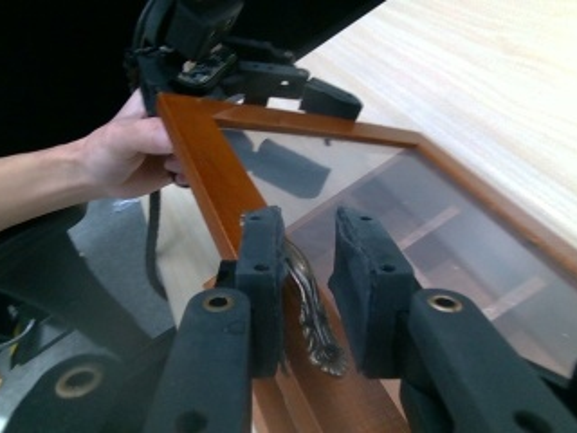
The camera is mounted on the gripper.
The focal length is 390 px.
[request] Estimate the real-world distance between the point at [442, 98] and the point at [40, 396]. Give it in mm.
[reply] Somewhere around 412 mm.
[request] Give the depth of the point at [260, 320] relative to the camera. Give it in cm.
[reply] Its depth is about 8.1 cm.
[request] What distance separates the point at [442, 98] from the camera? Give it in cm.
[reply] Looks like 39.2 cm.
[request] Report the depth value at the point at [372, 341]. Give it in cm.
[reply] It's about 8.3 cm away.
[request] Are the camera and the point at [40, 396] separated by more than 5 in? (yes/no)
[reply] no
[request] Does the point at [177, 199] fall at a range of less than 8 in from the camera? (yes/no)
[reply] no
